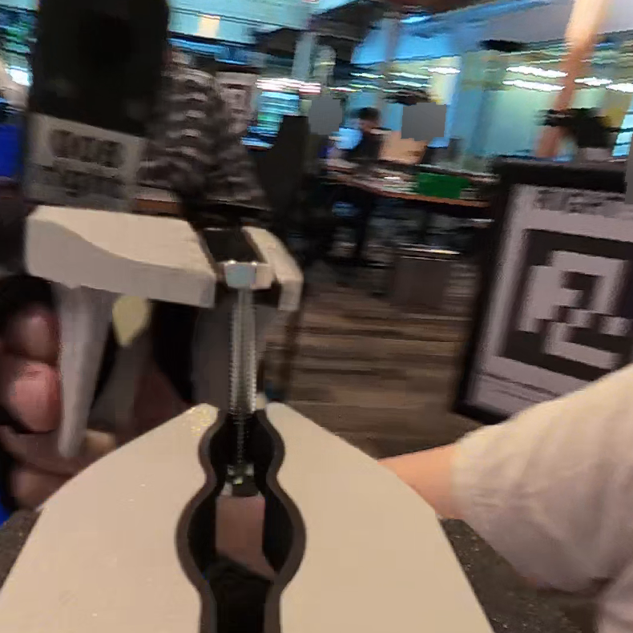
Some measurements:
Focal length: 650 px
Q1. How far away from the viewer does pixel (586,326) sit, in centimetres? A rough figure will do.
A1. 76 centimetres

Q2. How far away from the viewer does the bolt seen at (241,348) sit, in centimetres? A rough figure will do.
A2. 13 centimetres

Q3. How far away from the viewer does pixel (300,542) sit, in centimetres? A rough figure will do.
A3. 9 centimetres

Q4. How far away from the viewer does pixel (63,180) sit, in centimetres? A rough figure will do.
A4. 24 centimetres

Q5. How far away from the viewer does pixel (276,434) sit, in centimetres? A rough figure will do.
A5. 11 centimetres

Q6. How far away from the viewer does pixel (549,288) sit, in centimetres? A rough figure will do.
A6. 79 centimetres

